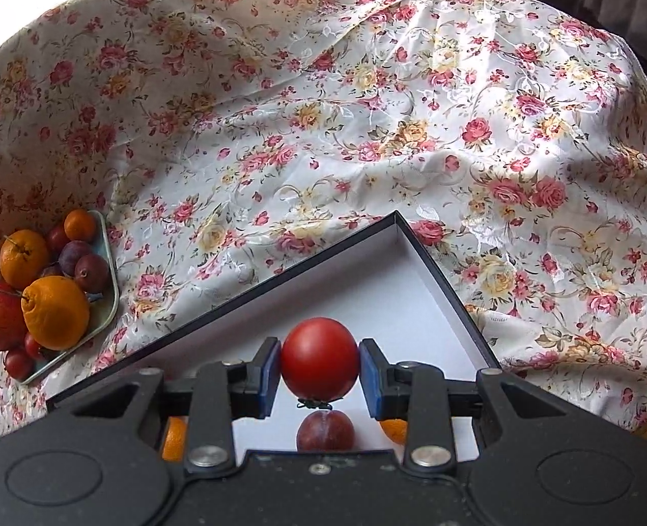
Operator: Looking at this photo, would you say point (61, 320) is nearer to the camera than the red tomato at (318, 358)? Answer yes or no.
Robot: No
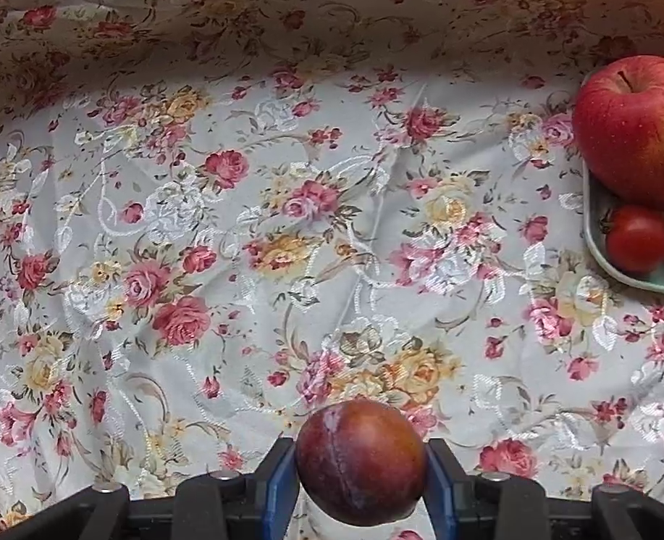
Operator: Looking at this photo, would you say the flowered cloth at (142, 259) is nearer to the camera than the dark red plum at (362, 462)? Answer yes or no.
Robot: No
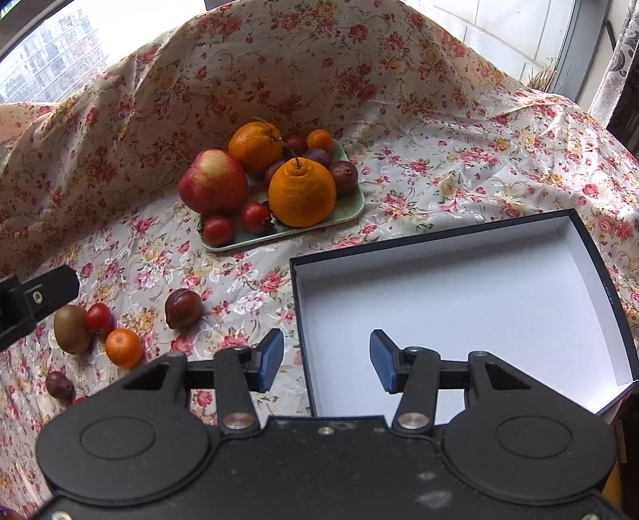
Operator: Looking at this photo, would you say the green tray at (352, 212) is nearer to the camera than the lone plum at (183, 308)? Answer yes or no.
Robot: No
